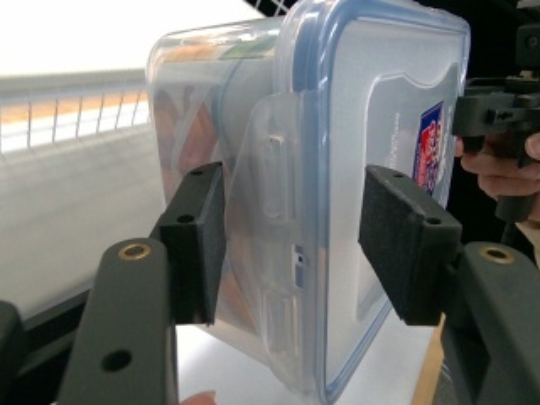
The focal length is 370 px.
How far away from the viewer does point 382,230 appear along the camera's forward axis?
9.9 cm

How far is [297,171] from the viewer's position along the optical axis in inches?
3.99

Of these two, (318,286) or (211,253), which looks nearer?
(211,253)

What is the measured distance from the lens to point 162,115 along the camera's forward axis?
0.490ft

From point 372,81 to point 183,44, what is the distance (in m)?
0.074

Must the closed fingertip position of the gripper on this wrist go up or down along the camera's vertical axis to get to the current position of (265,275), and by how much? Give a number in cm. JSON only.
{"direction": "down", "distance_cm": 3.0}

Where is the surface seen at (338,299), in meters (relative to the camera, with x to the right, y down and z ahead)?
(0.024, 0.035, 0.130)

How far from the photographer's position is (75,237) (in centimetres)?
33.4

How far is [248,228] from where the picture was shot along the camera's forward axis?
12.4cm

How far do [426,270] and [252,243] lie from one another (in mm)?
59

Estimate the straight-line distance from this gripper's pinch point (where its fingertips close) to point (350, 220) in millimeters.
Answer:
34

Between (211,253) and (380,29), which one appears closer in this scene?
(211,253)

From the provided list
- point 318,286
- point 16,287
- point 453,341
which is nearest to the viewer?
point 453,341

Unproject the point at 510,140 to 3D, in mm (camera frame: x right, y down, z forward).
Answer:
(172, -44, 259)

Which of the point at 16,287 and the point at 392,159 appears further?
the point at 16,287

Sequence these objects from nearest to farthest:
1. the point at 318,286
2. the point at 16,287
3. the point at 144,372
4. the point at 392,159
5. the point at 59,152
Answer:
the point at 144,372 < the point at 318,286 < the point at 392,159 < the point at 16,287 < the point at 59,152

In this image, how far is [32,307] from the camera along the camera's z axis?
10.89 inches

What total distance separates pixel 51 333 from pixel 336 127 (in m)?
0.085

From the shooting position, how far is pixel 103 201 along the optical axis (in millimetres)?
375

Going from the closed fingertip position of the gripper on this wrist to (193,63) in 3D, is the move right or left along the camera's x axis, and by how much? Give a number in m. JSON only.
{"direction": "left", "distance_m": 0.032}

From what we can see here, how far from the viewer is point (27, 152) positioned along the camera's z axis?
0.373 m

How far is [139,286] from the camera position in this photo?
0.214 ft

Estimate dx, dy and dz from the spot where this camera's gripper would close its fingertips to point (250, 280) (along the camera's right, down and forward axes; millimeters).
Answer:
(-12, 33, 25)

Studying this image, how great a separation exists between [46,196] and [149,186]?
106mm

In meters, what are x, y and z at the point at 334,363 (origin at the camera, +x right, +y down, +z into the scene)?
(0.025, 0.061, 0.138)

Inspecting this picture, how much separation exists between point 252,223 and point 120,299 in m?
0.063

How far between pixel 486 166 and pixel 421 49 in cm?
14.7
